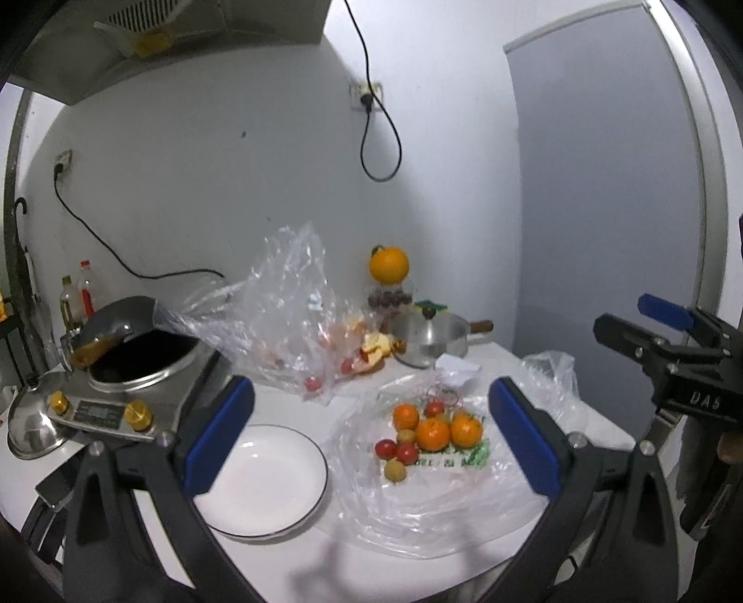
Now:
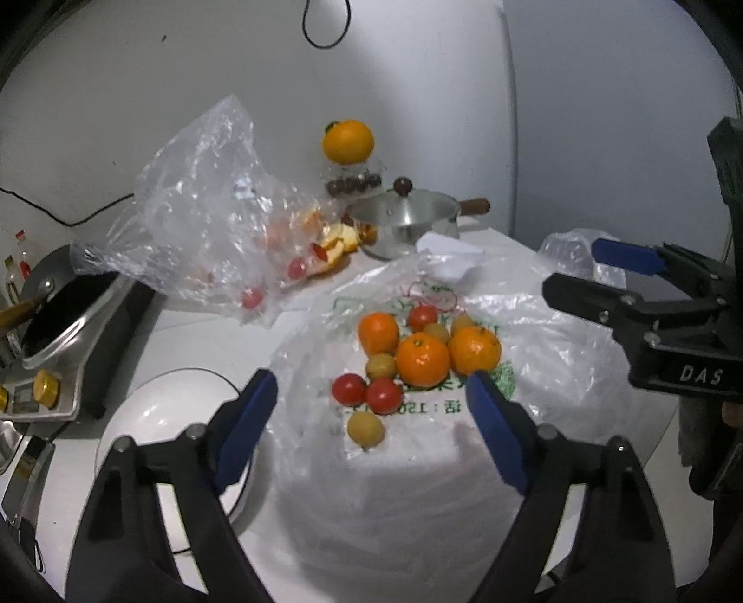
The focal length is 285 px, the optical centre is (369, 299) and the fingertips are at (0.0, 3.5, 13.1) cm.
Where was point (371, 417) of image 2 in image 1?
[398, 465]
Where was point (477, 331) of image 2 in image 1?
[467, 418]
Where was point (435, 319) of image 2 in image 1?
[443, 410]
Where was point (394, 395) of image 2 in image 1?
[414, 453]
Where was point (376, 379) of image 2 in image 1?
[403, 443]
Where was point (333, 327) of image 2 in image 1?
[377, 411]
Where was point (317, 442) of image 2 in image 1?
[363, 478]
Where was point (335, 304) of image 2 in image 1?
[379, 396]
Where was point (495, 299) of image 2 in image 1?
[483, 399]
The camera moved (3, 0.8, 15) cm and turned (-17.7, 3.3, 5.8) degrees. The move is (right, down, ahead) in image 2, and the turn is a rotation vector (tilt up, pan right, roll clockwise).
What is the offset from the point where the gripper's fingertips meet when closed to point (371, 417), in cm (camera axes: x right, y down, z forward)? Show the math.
Same point in image 1: (398, 465)
Lens distortion: too large to triangulate
Depth ≈ 19.0 cm
Right of the camera ≈ 0.1 cm
Down from the camera ≈ 8.3 cm
From the fingertips = (right, down, depth) - fingertips = (0.1, 8.3, 19.0) - (0.0, 3.5, 13.1) = (0.1, 4.8, 5.9) cm
Would the fingertips close on that exact spot? no
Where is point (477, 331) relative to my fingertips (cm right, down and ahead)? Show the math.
Same point in image 1: (467, 418)
Lens distortion: too large to triangulate
Depth ≈ 21.8 cm
Right of the camera ≈ 8.7 cm
Down from the camera ≈ 2.6 cm
From the fingertips = (right, down, depth) - fingertips = (8.7, 2.6, 21.8) - (0.0, 3.5, 13.1) = (8.7, -0.9, 8.7) cm
Would the fingertips close on that exact spot? no
